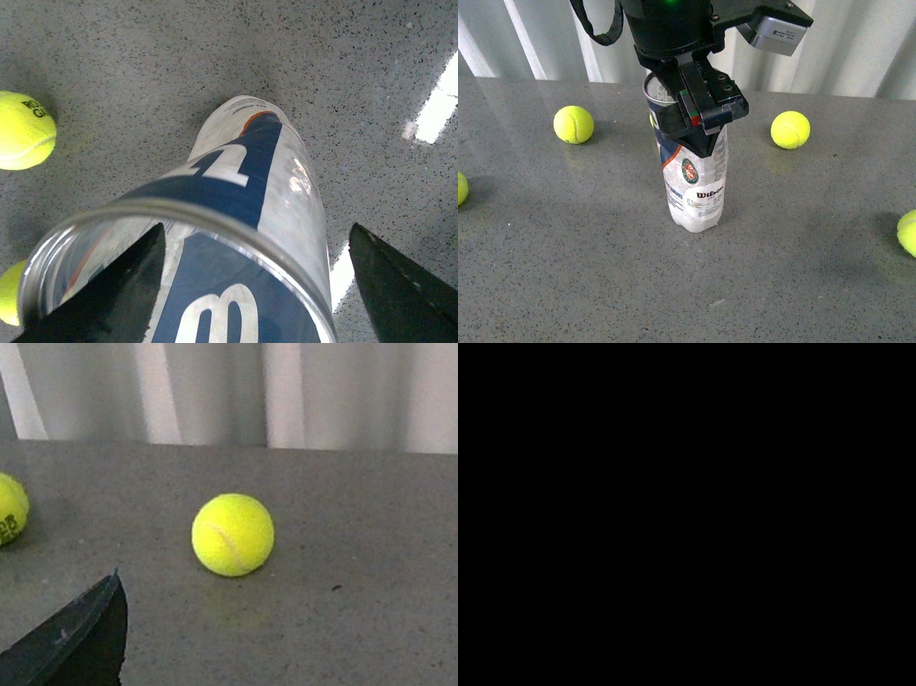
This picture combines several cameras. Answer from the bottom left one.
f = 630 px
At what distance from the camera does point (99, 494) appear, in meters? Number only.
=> 0.675
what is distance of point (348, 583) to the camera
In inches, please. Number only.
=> 20.7
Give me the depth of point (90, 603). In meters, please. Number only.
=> 0.095
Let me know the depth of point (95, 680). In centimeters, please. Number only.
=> 9.4
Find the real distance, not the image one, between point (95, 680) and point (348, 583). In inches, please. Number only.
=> 17.7
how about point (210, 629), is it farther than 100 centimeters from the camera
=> no
